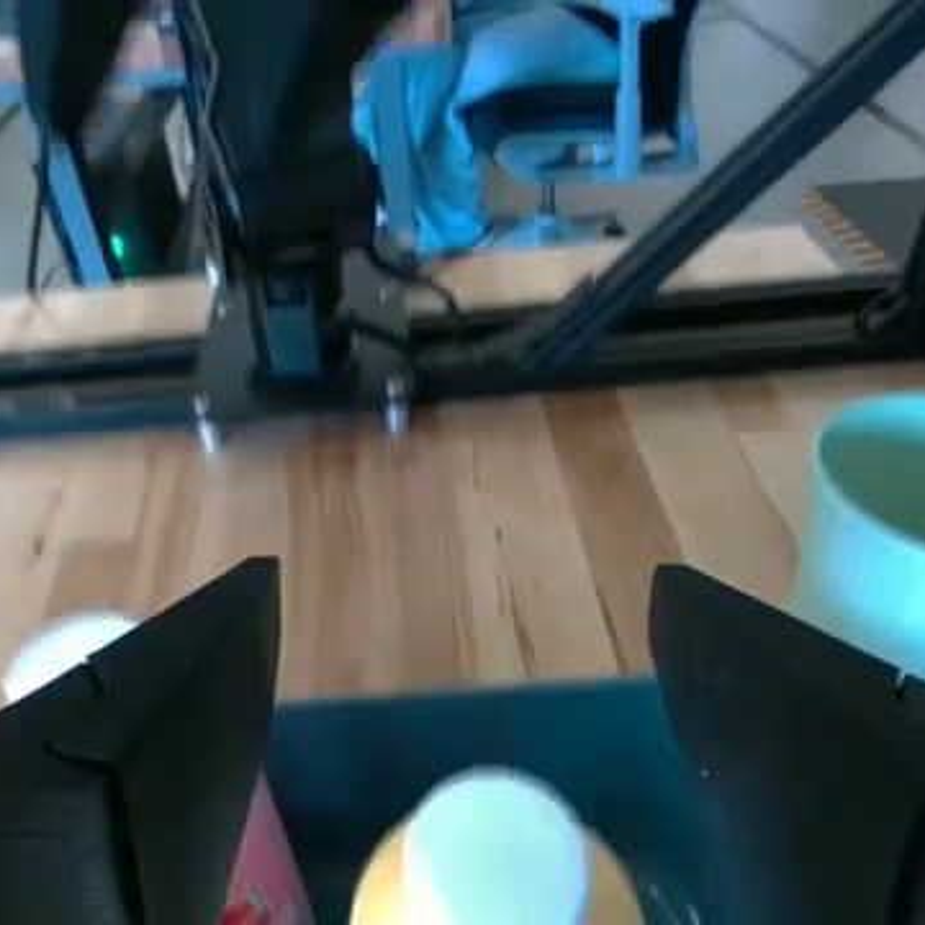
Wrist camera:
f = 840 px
Which way in the onboard image, up or down, gets the tool pointing at the white cap at (497, 836)?
Down
Quick one: depth of the white cap at (497, 836) (m)?
0.122 meters
Work out how far left or right the white cap at (497, 836) is from the claw. In m, please.
0.005 meters to the right
